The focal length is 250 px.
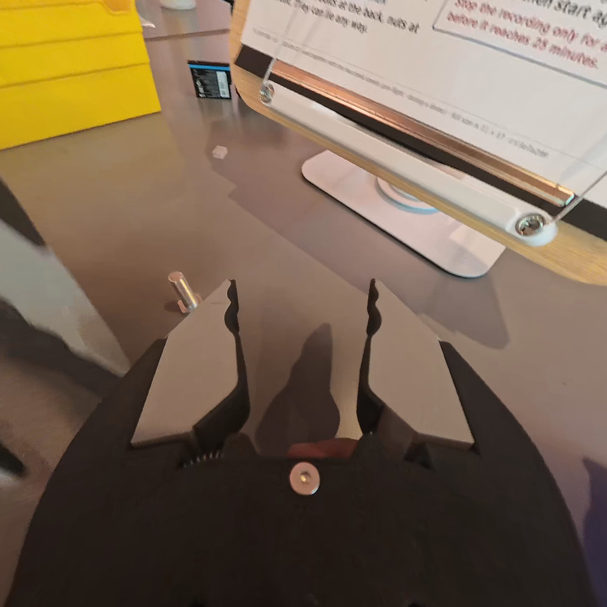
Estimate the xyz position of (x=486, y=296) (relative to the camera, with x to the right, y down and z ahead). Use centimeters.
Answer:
(15.8, -0.6, 22.0)

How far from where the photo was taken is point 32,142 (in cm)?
28.9

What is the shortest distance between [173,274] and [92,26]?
0.30m

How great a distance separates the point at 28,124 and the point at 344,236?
0.36 meters

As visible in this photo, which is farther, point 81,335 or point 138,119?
point 138,119

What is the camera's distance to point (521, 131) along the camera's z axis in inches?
5.31

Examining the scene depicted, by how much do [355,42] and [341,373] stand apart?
0.711 ft

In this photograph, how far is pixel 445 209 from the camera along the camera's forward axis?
165mm

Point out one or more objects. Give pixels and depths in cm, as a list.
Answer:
- tabletop [137,210]: 24.4 cm
- upright bolt [182,291]: 16.9 cm

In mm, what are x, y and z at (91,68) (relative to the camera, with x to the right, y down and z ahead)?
(-229, -254, 275)

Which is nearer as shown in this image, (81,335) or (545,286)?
(81,335)

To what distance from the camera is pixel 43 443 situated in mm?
142

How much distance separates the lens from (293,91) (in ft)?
0.61

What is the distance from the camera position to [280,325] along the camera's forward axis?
0.19 metres

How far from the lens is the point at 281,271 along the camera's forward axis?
0.22 m

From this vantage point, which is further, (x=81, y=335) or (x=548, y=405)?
(x=548, y=405)

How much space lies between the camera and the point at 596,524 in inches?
5.52

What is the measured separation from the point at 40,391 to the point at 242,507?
0.611 ft
